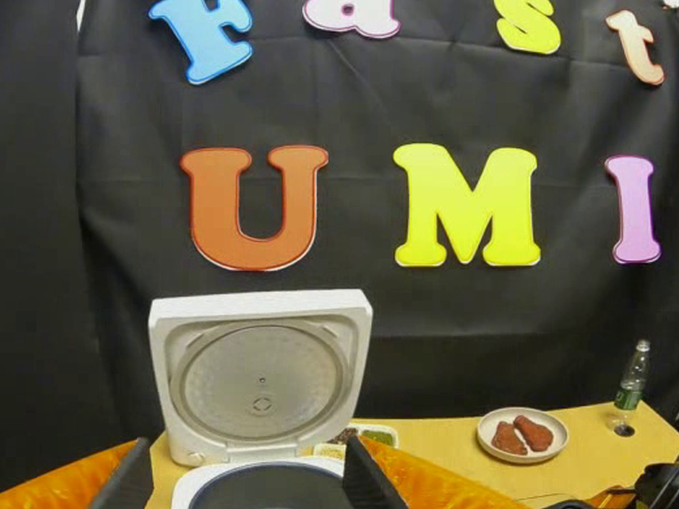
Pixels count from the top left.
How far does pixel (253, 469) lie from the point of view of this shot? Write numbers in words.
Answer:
four hundred forty-two millimetres
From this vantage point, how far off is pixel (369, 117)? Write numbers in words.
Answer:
eight hundred fifty millimetres
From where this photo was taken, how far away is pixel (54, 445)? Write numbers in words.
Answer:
six hundred fifty-five millimetres
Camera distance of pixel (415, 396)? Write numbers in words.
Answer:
eight hundred eighty-five millimetres
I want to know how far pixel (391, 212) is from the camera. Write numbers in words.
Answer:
eight hundred seventy-two millimetres
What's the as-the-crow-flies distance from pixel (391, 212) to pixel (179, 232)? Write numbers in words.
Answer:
four hundred fifty-six millimetres
